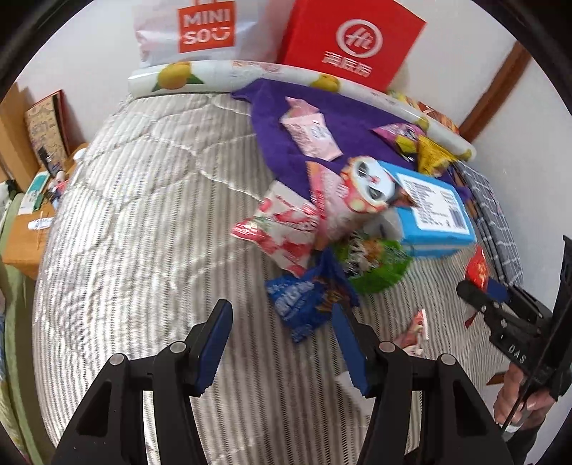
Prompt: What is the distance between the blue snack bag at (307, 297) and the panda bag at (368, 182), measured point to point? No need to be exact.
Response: about 10 cm

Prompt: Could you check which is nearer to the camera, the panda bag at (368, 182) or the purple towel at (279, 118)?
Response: the panda bag

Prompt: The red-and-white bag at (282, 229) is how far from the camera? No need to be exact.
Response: about 17 cm

